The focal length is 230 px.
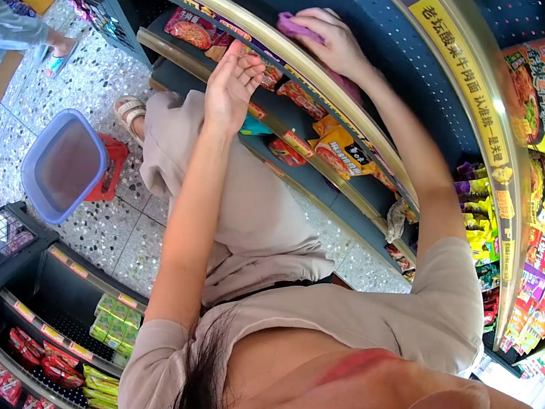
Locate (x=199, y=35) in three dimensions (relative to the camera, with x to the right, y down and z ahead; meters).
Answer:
(-0.162, -0.400, 0.426)

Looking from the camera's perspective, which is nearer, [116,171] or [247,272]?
[247,272]

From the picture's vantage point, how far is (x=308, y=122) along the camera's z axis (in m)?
0.593

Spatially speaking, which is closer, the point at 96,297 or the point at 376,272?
the point at 96,297

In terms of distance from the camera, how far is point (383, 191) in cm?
68.8

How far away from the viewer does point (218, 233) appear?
1.310 ft

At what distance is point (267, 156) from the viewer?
2.825 ft

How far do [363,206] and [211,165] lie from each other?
21.38 inches

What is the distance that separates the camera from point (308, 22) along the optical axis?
255mm

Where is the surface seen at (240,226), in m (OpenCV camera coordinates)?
(-0.055, 0.038, 0.403)

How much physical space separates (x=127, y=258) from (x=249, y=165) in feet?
2.914

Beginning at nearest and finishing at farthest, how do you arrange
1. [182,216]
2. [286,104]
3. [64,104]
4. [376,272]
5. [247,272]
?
[182,216]
[247,272]
[286,104]
[64,104]
[376,272]

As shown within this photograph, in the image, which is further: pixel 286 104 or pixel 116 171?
pixel 116 171

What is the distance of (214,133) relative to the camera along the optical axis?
0.310 meters

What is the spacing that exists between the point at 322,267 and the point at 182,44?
615 mm

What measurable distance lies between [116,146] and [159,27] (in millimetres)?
560

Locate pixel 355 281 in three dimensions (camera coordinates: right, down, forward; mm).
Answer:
(539, 484, 1373)

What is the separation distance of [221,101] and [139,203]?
0.808m

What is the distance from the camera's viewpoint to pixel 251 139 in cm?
81.4

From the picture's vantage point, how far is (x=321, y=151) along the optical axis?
58.9 cm

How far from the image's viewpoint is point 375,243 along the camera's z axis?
113.6 centimetres

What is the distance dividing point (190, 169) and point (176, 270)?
0.147m

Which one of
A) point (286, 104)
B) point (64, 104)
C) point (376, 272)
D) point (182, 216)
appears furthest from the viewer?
point (376, 272)
